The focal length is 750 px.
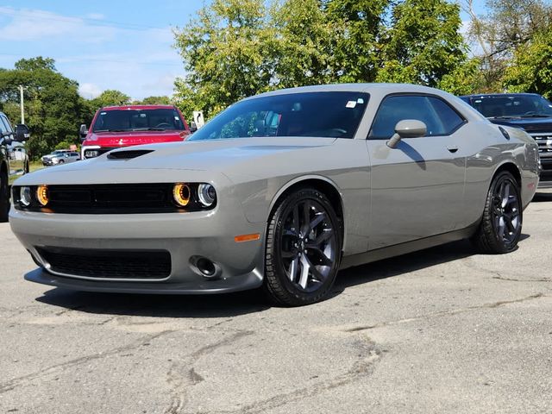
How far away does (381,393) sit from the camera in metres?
2.93

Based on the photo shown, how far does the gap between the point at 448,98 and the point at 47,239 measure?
11.2 feet

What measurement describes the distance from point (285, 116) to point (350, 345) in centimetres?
219

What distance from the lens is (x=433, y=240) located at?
5566 mm

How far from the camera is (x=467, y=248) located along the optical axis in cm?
667

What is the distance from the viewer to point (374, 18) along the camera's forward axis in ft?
107

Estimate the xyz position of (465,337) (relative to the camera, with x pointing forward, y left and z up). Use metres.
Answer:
(3.71, -0.93, -0.64)

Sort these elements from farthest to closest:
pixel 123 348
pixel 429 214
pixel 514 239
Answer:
pixel 514 239
pixel 429 214
pixel 123 348

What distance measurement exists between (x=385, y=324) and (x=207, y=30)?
110ft

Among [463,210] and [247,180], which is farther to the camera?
[463,210]

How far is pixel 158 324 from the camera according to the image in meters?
4.10

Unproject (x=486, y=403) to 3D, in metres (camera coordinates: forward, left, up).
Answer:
(2.82, -0.79, -0.73)

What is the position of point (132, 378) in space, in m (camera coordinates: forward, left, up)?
(3.18, 0.61, -0.72)

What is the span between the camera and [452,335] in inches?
147

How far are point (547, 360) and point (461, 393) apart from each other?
2.01ft

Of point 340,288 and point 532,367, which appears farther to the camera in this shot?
point 340,288

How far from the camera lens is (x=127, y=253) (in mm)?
4117

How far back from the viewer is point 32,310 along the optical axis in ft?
15.1

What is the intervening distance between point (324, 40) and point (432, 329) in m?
30.8

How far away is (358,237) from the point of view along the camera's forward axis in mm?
4824

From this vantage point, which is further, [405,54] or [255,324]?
[405,54]

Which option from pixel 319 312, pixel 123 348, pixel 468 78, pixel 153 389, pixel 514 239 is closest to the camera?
pixel 153 389

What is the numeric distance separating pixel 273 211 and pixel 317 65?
31549mm
